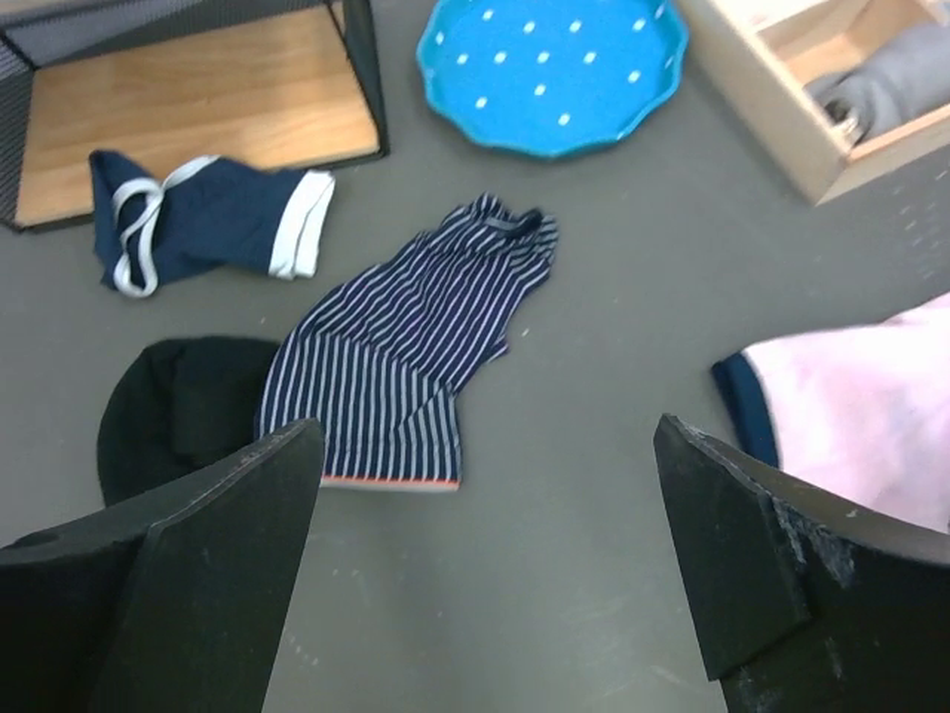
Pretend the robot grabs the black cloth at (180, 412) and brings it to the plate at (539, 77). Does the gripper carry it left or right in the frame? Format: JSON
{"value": "right"}
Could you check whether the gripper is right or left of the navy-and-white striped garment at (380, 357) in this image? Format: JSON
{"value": "right"}
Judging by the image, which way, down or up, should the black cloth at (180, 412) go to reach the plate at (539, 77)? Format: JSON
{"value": "up"}
